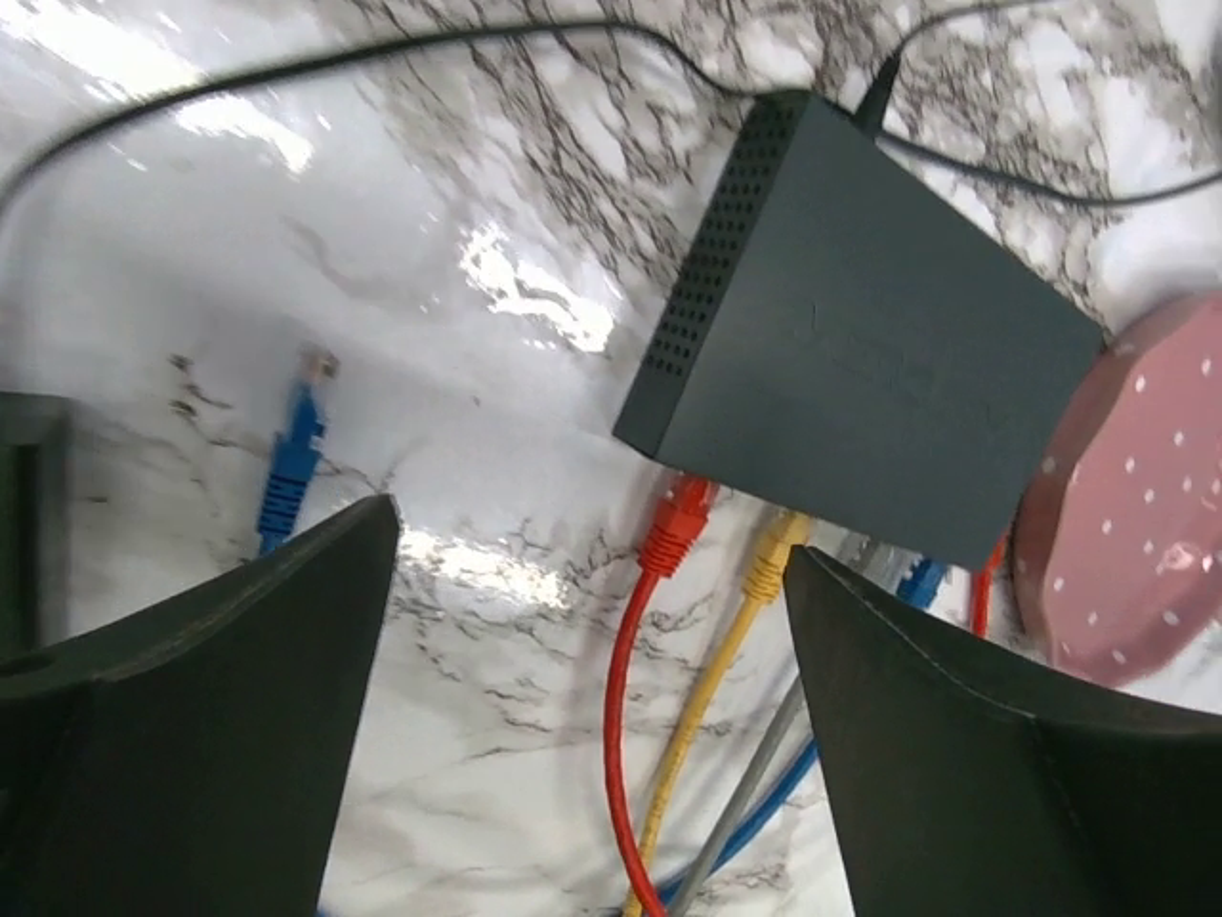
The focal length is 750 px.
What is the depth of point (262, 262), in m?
0.162
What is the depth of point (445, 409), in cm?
19.1
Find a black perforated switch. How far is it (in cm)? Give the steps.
Position in the image: (860, 363)
Edge pixels: (803, 508), (937, 198)
Size in the image = √((937 − 803)² + (508 − 198)²) = 338 px
Physical size ≈ 9.6 cm
Depth = focal length × physical size ÷ size in the image = 750 × 9.6 ÷ 338 = 21.3 cm
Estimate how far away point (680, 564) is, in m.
0.242
